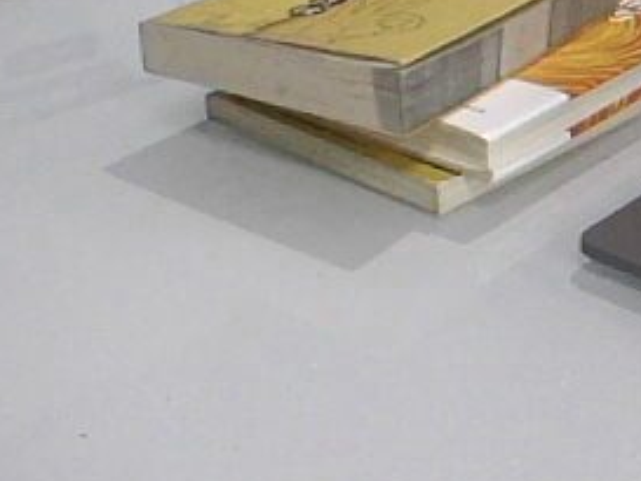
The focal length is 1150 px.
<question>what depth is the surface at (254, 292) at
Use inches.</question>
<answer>17.2 inches or so.</answer>
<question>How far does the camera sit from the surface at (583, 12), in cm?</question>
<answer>That's 56.7 centimetres.</answer>
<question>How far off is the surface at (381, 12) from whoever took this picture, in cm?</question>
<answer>Roughly 51.7 centimetres.</answer>
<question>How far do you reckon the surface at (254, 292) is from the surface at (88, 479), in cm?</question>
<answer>Looks like 11.8 centimetres.</answer>
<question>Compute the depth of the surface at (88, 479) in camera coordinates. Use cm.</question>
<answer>34.0 centimetres from the camera.</answer>
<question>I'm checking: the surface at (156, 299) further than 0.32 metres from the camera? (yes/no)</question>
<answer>yes</answer>
